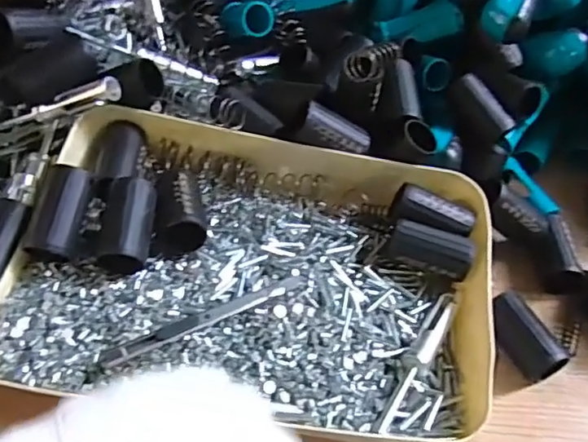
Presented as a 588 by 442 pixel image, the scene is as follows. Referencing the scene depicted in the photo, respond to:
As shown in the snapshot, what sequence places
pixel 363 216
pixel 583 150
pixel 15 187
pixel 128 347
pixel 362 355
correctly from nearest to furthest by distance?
pixel 128 347 < pixel 362 355 < pixel 15 187 < pixel 363 216 < pixel 583 150

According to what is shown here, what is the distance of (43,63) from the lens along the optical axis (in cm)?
43.0

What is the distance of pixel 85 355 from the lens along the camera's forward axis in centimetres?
34.7

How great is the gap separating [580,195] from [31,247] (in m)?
0.48

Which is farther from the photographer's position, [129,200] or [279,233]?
[279,233]

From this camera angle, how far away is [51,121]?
459mm

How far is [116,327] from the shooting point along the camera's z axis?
359mm

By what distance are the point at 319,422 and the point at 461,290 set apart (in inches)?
6.06

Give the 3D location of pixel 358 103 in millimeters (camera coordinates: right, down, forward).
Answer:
(54, -97, 459)

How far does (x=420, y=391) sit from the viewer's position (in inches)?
14.59

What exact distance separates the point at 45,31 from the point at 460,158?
1.144 feet

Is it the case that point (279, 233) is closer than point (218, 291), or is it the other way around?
point (218, 291)

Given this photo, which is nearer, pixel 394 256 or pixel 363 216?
pixel 394 256

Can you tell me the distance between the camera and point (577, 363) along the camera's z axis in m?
0.41

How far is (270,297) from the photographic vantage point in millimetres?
384

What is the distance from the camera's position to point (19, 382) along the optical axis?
0.34 meters

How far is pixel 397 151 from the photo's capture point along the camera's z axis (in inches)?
17.62

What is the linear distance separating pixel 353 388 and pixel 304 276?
8.6 centimetres

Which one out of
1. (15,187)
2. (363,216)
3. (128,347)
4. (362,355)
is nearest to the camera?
(128,347)

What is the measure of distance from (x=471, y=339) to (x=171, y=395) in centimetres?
23.3

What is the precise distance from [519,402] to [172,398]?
10.62 inches

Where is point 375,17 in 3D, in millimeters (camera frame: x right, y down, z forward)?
(83, -205, 557)

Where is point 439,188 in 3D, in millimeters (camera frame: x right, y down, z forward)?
(121, -27, 458)
